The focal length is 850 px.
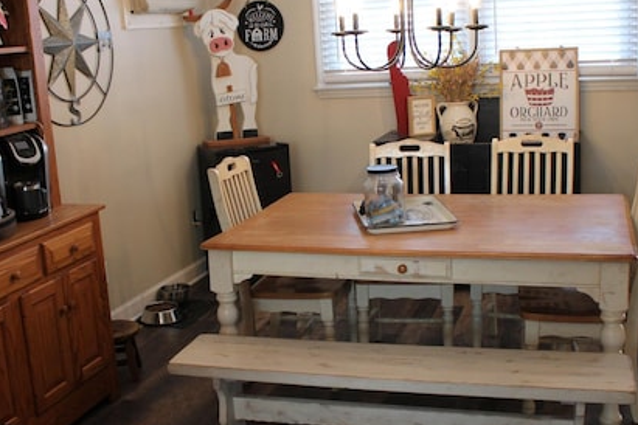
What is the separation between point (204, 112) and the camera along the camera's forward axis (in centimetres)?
546

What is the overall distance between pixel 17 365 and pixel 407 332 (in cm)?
193

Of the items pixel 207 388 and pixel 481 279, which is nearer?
pixel 481 279

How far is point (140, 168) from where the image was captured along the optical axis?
4749 millimetres

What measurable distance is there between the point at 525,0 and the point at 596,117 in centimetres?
79

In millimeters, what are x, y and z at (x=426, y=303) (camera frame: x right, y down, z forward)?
(591, 501, 4679)

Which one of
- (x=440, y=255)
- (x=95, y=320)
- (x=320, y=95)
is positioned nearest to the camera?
(x=440, y=255)

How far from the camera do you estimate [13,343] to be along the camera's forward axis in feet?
9.89

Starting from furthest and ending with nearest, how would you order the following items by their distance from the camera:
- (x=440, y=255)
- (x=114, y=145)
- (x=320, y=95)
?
1. (x=320, y=95)
2. (x=114, y=145)
3. (x=440, y=255)

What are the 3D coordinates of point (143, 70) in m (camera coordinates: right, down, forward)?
(-1.00, -0.81, 4.78)

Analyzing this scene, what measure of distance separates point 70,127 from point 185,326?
1.19 meters

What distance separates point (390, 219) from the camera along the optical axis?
3.16 m

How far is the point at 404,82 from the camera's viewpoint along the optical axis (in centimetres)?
511

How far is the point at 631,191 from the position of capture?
4931 mm

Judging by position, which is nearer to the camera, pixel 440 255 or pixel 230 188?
pixel 440 255

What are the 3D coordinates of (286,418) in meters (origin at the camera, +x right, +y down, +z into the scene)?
(-0.11, 0.72, 2.96)

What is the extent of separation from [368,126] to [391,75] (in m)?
0.39

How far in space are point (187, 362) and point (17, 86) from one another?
4.32 feet

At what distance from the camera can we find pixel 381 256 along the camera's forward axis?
9.59 ft

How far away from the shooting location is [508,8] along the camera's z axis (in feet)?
16.3

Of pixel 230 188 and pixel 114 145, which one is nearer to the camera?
pixel 230 188

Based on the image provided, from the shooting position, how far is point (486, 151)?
4.70 m

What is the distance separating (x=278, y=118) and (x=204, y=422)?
2602mm
